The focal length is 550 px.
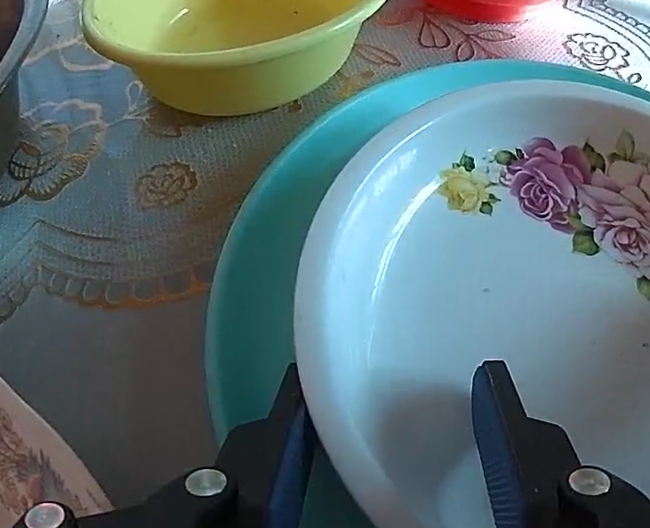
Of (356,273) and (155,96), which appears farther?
(155,96)

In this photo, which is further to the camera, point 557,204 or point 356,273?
point 557,204

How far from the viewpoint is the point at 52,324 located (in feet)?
0.495

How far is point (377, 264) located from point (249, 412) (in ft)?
0.165

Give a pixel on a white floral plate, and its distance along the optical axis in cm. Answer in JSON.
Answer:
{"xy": [511, 289], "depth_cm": 14.2}

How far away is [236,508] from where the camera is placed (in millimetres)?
77

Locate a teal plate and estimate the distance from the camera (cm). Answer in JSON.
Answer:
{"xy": [254, 236], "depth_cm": 14.7}

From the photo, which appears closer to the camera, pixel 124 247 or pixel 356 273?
pixel 356 273

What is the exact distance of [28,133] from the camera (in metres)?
0.195

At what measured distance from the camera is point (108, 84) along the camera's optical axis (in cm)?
20.8

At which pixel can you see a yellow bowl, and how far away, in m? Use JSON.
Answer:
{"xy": [238, 12], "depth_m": 0.220}

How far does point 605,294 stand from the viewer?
139mm

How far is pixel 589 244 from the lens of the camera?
147 mm

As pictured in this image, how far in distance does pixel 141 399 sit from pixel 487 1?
0.657 ft

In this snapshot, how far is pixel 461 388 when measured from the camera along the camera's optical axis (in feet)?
0.422

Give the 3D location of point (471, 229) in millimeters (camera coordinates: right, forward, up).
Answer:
(41, 150, 10)

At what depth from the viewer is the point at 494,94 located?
14.9 cm

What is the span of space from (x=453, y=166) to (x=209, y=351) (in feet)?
0.281

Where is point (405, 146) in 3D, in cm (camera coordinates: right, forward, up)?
(2.1, 14.1, 3.1)

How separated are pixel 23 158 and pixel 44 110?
2.7 cm
